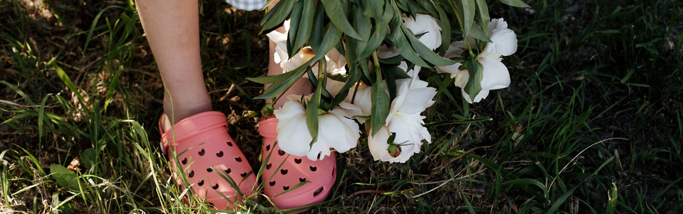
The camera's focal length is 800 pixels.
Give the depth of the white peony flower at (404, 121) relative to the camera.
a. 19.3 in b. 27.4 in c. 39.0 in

c

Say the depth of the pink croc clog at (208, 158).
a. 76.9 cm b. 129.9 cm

b

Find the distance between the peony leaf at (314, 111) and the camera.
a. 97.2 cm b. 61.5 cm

a

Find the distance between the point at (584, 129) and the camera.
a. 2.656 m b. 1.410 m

b

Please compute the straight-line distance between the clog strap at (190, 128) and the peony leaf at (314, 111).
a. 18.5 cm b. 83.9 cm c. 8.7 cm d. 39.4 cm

d

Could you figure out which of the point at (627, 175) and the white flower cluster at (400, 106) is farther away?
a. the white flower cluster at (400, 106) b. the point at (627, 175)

b

